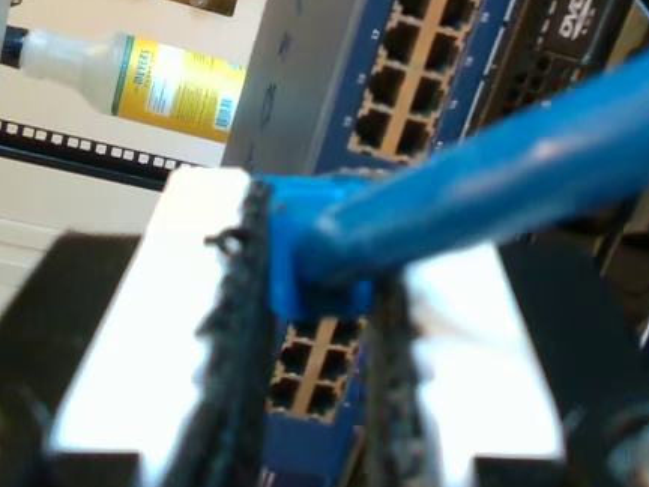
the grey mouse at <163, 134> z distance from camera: no grey mouse visible
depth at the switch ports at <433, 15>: 291 millimeters
